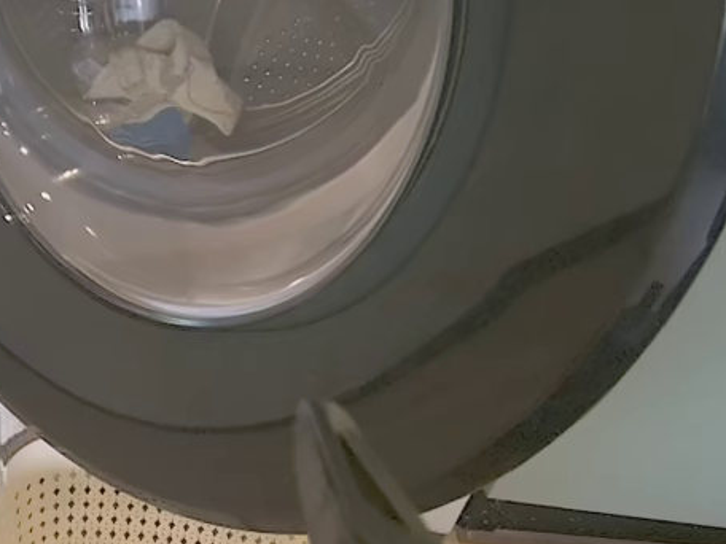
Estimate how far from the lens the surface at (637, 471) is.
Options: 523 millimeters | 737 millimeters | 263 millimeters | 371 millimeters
737 millimeters
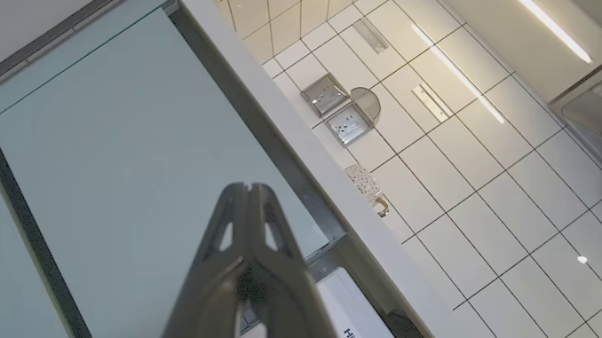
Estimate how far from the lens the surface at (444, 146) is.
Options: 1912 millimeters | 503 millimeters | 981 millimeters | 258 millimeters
981 millimeters
